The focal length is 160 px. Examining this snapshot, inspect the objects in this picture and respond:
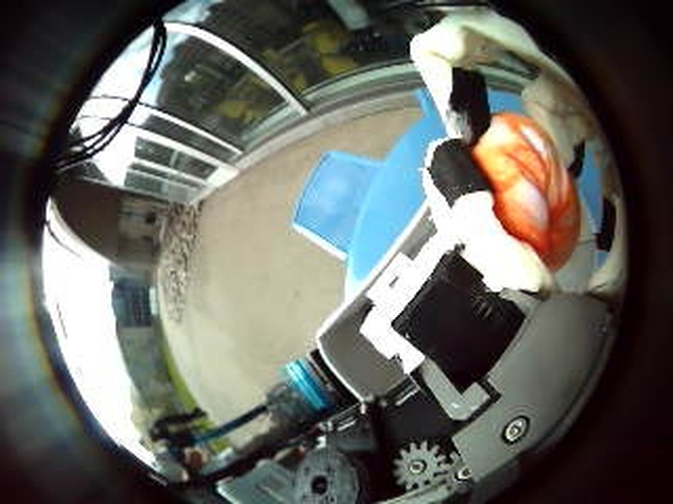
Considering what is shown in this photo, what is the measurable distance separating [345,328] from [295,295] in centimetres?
125.6

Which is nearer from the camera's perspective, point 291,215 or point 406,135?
point 406,135

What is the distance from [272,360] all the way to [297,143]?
2.457 m

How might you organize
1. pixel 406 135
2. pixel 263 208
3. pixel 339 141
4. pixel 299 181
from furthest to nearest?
pixel 263 208 > pixel 299 181 > pixel 339 141 > pixel 406 135

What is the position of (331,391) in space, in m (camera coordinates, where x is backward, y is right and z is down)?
(-0.368, -0.013, 0.422)

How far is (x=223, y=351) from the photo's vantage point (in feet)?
6.714

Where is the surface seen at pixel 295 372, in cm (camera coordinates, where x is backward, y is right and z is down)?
(-42.4, -13.0, 40.3)

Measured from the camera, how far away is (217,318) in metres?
2.156

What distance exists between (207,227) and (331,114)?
10.060 ft

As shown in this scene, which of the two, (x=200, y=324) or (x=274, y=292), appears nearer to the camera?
(x=274, y=292)

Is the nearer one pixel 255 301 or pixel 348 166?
pixel 348 166

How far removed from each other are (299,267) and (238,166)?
189.4 centimetres

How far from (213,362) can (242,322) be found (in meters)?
2.057

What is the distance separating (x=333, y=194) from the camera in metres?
0.746

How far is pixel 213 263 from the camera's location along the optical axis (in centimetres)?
233.2

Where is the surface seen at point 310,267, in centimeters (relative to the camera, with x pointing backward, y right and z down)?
(-133.0, -21.5, 16.5)

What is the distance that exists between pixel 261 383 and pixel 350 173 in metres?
2.492

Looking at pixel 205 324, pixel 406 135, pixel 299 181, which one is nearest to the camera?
pixel 406 135

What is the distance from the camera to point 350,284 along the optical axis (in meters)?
0.336

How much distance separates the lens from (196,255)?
9.539 ft

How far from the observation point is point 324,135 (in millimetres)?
1419

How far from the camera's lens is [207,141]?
151.8 centimetres

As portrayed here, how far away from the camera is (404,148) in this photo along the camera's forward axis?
29.7 centimetres
